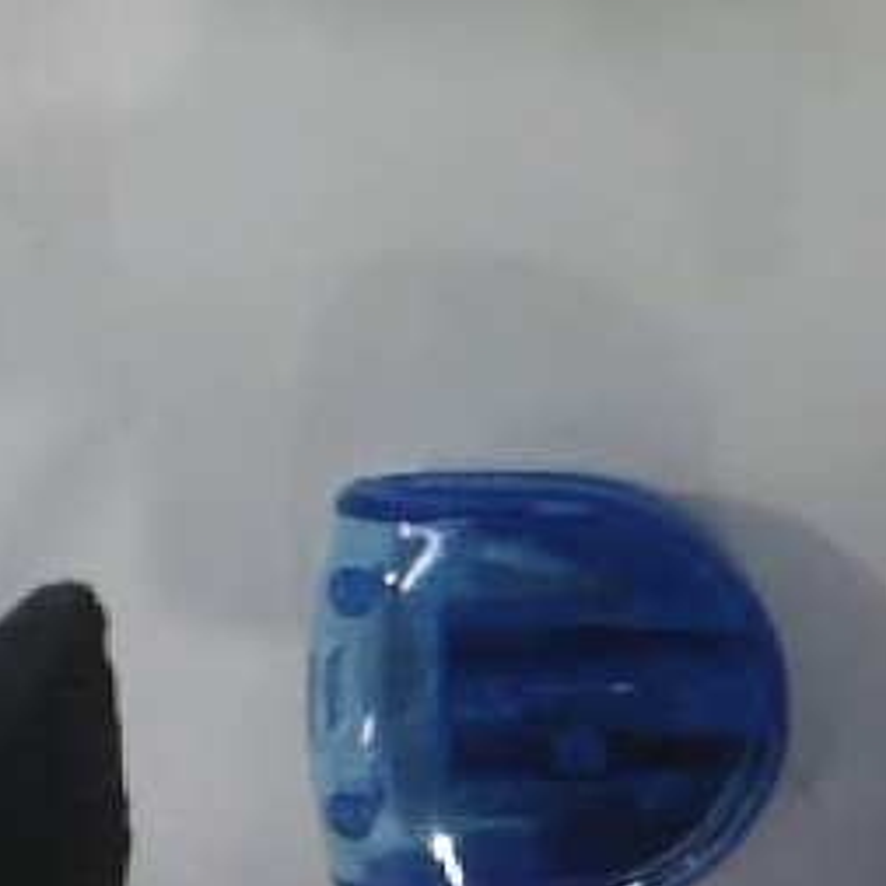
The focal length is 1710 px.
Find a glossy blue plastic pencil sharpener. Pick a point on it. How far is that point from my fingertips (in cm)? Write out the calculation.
Where the fingertips would meet: at (512, 626), depth: about 12.1 cm
Glossy blue plastic pencil sharpener: at (548, 674), depth: about 14.6 cm
Ahead = object depth - fingertip depth = 14.6 - 12.1 = 2.5 cm
Right of the fingertips: about 0.3 cm
Down from the fingertips: about 0.9 cm
Distance = sqrt(ahead^2 + right^2 + down^2) = sqrt(2.5^2 + 0.3^2 + 0.9^2) = 2.7 cm
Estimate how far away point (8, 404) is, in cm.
16.4
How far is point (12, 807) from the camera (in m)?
0.097
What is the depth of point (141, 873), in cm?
16.1
